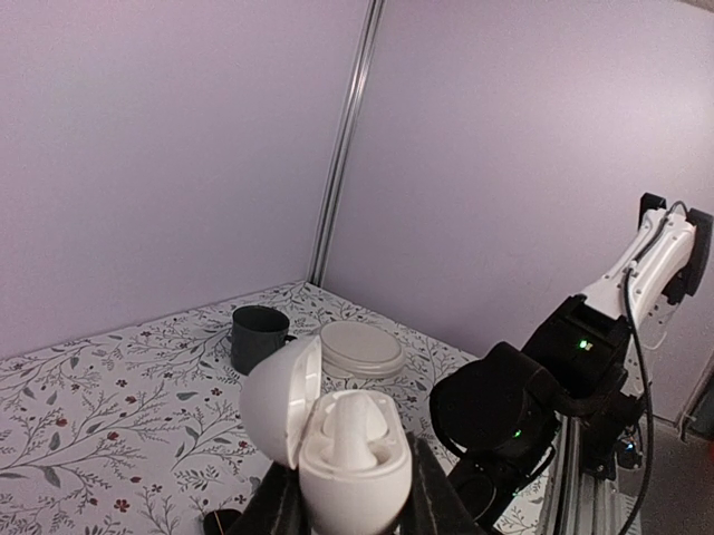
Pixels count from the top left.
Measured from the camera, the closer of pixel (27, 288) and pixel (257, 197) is pixel (27, 288).
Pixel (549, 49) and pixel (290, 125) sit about 0.600 m from each other.
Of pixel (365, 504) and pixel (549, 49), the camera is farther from pixel (549, 49).
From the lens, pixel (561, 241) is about 0.720 m away.
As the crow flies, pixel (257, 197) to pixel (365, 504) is 0.776 m.
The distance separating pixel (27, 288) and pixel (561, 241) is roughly 0.971 m.
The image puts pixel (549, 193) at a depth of 0.720 m.
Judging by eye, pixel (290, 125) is 0.792 m from the camera.
